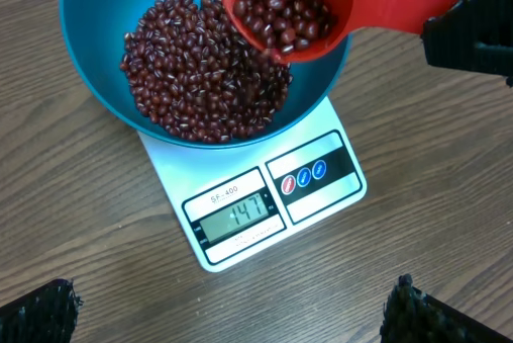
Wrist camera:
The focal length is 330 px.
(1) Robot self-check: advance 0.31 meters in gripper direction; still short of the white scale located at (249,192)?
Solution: no
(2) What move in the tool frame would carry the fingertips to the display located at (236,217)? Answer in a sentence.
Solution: Shift 0.001 meters to the right, 0.066 meters down and 0.152 meters forward.
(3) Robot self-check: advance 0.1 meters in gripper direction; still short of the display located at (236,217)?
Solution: yes
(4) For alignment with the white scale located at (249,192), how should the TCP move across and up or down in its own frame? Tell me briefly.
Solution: Shift 0.011 meters to the right and 0.049 meters down.
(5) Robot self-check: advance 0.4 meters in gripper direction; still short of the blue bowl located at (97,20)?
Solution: no
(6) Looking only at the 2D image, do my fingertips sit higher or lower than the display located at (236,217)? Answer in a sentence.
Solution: The fingertips are lower in the 2D image.
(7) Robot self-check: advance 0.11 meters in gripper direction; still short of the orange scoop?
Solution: no
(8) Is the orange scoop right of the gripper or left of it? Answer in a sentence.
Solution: With respect to the fingers, the orange scoop is located on the right.
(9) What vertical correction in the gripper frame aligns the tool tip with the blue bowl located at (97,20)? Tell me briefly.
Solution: It's 0.074 meters up in the gripper's frame.
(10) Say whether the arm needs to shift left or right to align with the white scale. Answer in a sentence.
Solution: For alignment with the white scale, the direction of travel is right.
